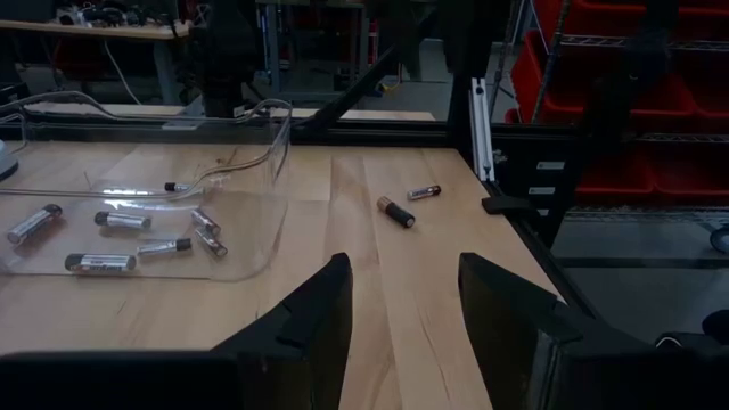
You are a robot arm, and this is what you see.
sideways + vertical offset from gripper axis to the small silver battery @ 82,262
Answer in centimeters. 25.2 centimeters to the left and 9.3 centimeters down
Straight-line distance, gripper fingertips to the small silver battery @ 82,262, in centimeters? about 32.2 centimeters
